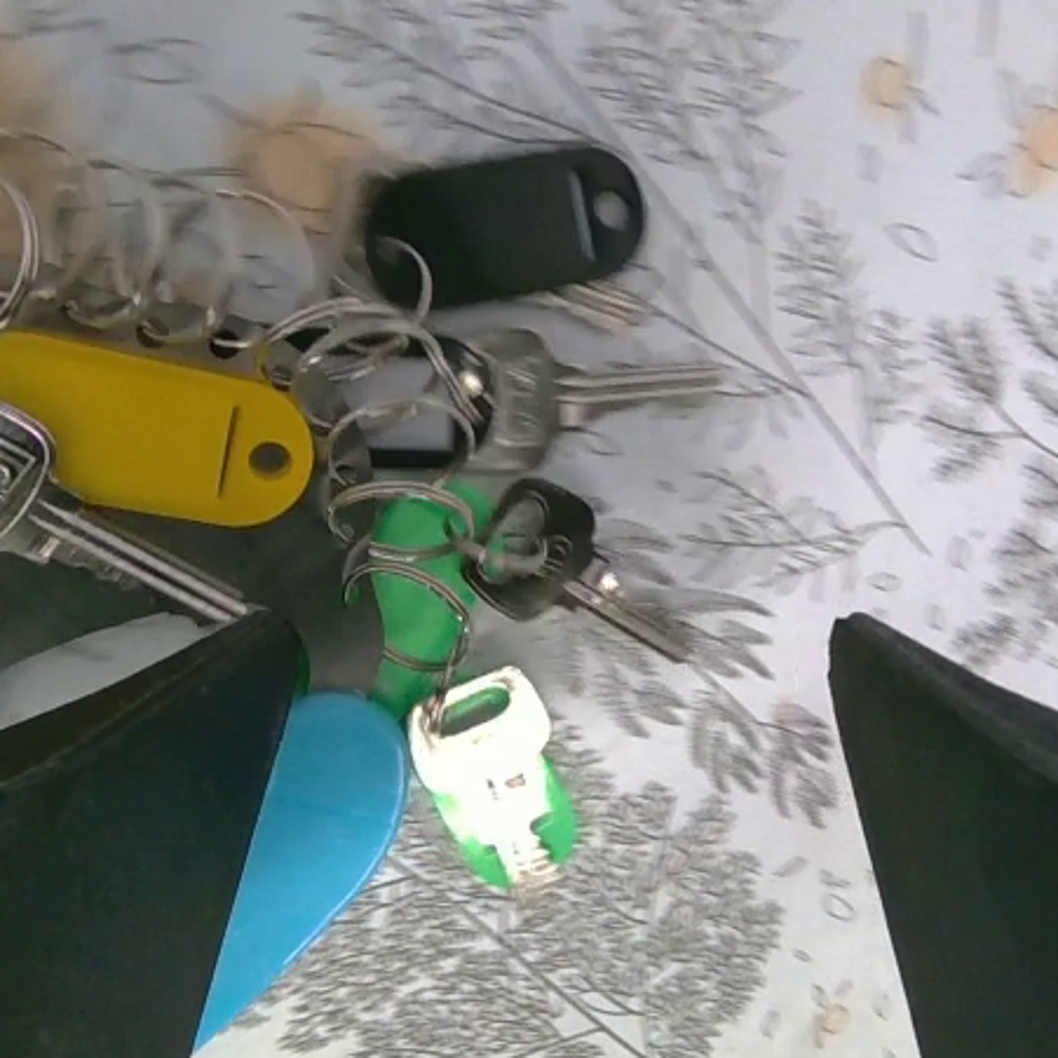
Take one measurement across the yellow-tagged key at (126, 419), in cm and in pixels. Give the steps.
True size: about 2.1 cm
Edges: (108, 505), (140, 358)
Apparent size = sqrt((140 - 108)^2 + (505 - 358)^2) = 150 px
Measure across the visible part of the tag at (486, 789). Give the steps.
True size: about 2.1 cm
Edges: (438, 808), (550, 765)
Apparent size = sqrt((550 - 438)^2 + (808 - 765)^2) = 120 px
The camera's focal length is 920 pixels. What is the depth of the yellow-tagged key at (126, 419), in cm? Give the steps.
Depth = focal length * true size / apparent size = 920 * 2.1 / 150 = 12.9 cm
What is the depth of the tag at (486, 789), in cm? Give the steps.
Depth = focal length * true size / apparent size = 920 * 2.1 / 120 = 16.1 cm
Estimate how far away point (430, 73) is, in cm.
13.9
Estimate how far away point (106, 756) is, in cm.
9.1
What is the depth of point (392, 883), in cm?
16.7
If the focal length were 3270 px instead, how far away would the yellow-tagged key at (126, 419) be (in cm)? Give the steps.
Depth = focal length * true size / apparent size = 3270 * 2.1 / 150 = 45.8 cm
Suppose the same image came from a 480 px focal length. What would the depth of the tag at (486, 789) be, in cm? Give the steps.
Depth = focal length * true size / apparent size = 480 * 2.1 / 120 = 8.4 cm
